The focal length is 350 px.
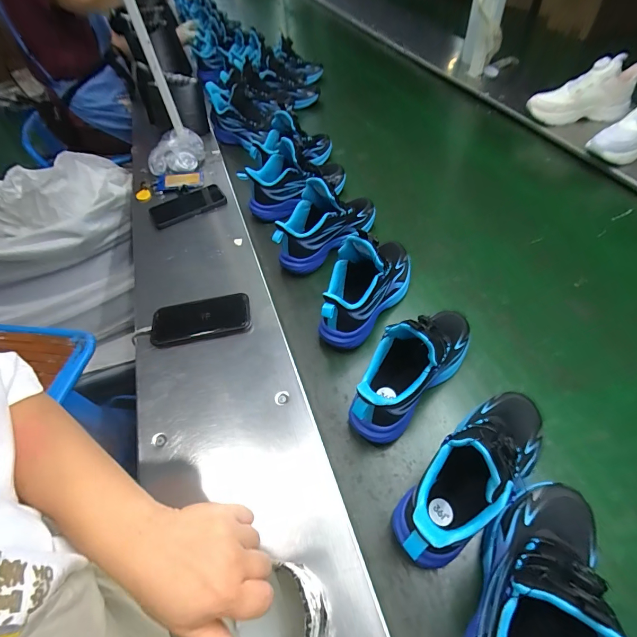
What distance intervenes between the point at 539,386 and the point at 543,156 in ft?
2.340

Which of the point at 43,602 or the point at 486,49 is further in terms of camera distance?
the point at 486,49

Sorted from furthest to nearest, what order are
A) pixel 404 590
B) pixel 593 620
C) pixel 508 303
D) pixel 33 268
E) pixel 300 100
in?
pixel 300 100 > pixel 33 268 > pixel 508 303 > pixel 404 590 > pixel 593 620

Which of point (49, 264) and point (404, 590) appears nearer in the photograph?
point (404, 590)

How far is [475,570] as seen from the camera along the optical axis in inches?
15.03

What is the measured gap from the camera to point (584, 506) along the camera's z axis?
37.0 centimetres

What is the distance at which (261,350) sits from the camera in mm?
555

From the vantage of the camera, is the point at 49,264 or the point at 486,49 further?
the point at 486,49

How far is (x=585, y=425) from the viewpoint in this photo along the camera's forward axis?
1.514 feet

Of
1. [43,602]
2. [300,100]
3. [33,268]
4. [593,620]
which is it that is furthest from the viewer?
[300,100]

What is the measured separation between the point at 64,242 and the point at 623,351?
129.1 cm

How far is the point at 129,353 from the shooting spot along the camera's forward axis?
1.142 metres

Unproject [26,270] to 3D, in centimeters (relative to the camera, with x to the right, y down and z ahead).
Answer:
(-85.0, -14.1, 101.7)

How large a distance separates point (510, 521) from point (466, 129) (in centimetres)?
106.5

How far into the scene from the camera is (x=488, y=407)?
43.5 cm

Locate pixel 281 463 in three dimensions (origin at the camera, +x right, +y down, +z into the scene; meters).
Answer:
(-0.048, 0.190, 0.456)

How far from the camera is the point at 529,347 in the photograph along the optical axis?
0.536 m

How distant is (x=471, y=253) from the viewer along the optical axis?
26.09 inches

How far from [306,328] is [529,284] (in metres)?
0.393

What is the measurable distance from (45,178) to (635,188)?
1.470m

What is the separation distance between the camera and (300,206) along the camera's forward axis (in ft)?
2.156

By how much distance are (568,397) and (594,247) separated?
0.354 m

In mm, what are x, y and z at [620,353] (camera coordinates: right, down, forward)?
(454, 53, 521)
